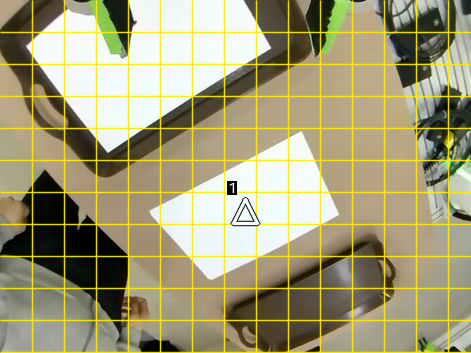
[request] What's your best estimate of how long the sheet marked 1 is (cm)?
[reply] 29.5 cm
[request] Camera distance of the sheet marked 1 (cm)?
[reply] 58.1 cm
